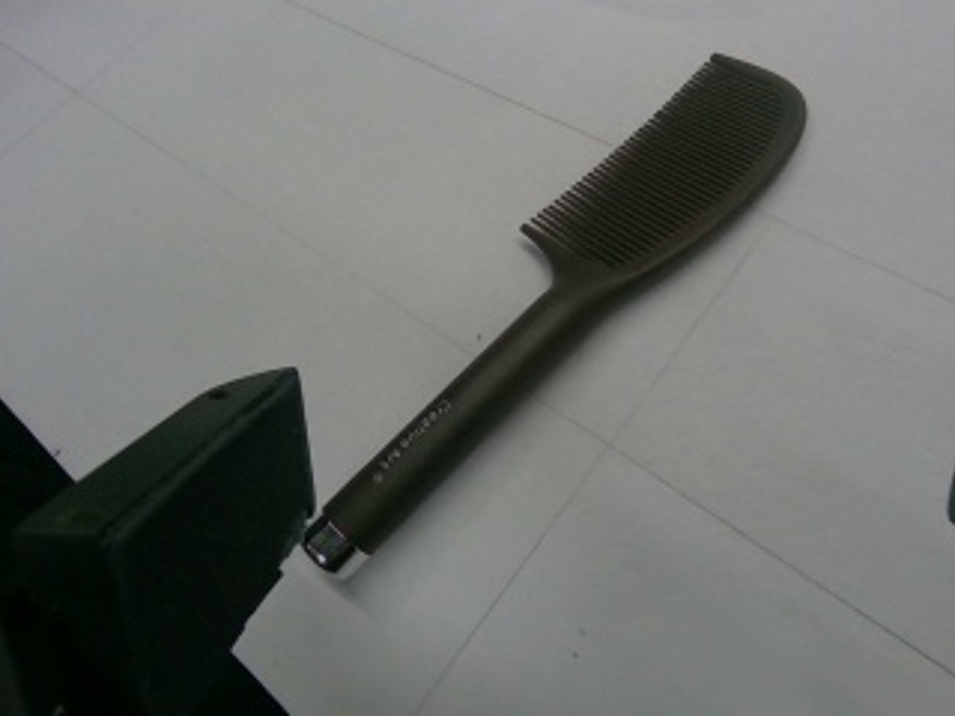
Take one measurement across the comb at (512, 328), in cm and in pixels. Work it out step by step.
Physical size ≈ 20.3 cm
Opposite edges: (337, 492), (780, 78)
Size in the image = √((780 - 337)² + (492 - 78)²) = 606 px
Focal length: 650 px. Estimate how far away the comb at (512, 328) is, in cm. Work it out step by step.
Distance = focal length · physical size / size in the image = 650 · 20.3 / 606 = 21.8 cm
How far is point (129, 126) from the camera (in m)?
0.28
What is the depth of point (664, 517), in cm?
17.8
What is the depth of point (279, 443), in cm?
8.1
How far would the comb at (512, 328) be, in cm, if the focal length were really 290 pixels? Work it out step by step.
Distance = focal length · physical size / size in the image = 290 · 20.3 / 606 = 9.7 cm
